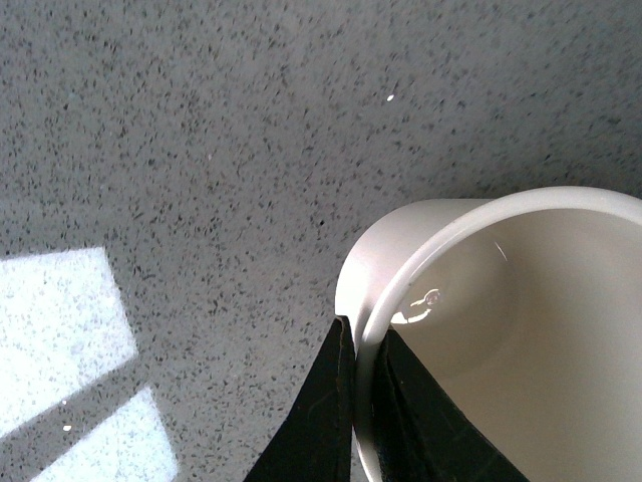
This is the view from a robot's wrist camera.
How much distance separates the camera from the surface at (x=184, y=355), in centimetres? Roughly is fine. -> It's roughly 20 cm from the lens.
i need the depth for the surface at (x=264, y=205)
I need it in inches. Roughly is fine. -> Roughly 8 in from the viewpoint.
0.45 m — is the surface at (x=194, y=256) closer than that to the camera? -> yes
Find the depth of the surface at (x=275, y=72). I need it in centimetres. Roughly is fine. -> Roughly 19 cm from the viewpoint.
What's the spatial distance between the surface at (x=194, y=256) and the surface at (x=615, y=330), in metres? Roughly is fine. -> Roughly 0.17 m in a straight line.
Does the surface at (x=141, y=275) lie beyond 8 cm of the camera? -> yes
